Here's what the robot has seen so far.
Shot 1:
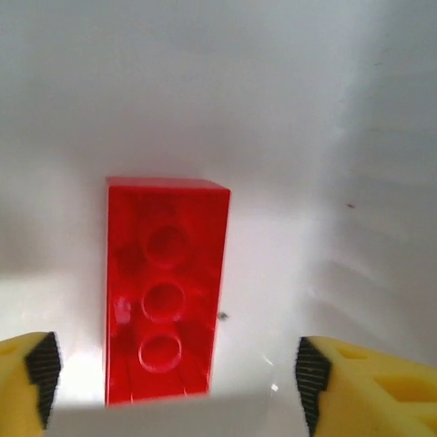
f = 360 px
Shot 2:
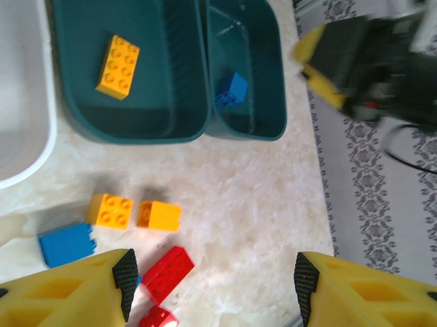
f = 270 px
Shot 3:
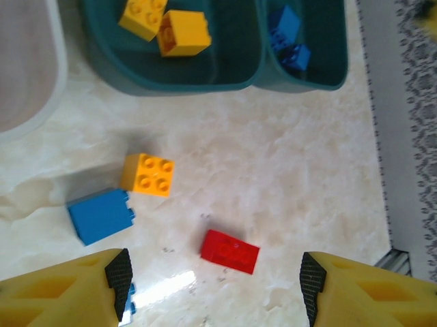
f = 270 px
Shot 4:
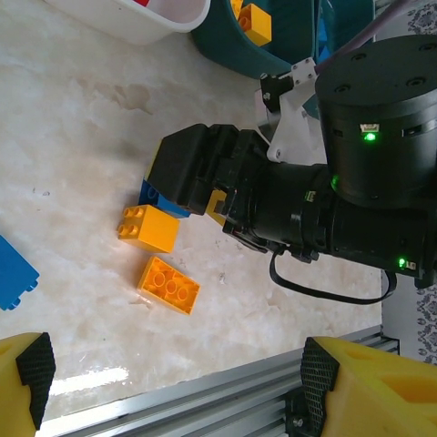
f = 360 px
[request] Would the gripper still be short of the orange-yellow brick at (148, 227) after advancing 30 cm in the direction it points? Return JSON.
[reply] {"answer": false}
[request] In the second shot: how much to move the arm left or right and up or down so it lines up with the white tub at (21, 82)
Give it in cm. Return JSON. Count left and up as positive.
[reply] {"left_cm": 18.8, "up_cm": 3.2}
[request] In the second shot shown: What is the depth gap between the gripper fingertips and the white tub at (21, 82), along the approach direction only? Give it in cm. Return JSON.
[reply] {"answer_cm": 19.4}
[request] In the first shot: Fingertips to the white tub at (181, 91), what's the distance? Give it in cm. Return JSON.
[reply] {"answer_cm": 7.4}
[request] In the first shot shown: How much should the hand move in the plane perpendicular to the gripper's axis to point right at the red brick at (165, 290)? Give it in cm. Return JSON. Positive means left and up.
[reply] {"left_cm": 0.4, "up_cm": 1.2}
